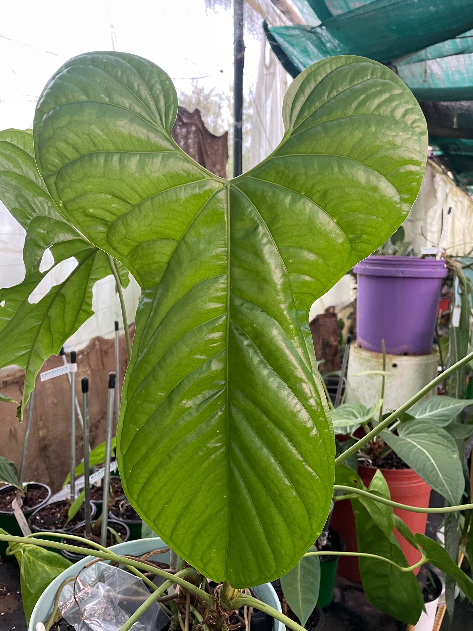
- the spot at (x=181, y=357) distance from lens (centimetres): 70
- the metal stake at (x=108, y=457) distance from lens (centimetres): 107
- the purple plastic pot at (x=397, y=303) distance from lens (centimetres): 178
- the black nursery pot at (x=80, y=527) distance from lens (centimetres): 132
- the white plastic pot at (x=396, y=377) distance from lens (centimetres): 179
